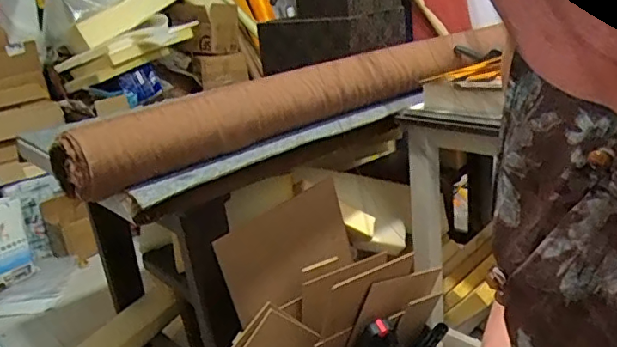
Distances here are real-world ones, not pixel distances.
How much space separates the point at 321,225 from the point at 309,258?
7.6 cm

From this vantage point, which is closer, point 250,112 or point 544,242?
point 544,242

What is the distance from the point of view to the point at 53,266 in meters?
2.200

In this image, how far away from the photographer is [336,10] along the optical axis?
4.808 ft

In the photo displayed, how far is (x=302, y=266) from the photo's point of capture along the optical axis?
1.155 meters

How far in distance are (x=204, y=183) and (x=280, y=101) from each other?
0.788ft

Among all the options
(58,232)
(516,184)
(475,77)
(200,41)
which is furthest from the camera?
(200,41)

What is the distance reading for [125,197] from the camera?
861 mm

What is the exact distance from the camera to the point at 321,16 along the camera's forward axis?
1.457 metres

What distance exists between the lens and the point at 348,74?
3.734ft

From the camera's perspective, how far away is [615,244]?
233 mm

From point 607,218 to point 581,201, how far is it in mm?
14

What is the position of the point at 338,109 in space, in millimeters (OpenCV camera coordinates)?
(63, -137, 1147)

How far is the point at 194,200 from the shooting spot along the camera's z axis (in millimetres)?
918

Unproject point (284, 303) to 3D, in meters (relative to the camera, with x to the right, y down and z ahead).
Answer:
(-0.051, 0.273, 1.124)

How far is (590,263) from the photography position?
23.7 centimetres

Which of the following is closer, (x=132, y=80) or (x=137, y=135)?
(x=137, y=135)

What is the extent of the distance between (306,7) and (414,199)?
1.999 feet

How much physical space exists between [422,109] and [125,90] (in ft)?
4.949

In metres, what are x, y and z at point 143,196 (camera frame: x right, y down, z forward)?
(-0.261, 0.036, 0.849)

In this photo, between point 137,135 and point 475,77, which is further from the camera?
point 475,77

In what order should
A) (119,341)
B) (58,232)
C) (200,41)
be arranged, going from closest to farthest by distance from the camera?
(119,341) → (58,232) → (200,41)

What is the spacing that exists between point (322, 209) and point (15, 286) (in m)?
1.473
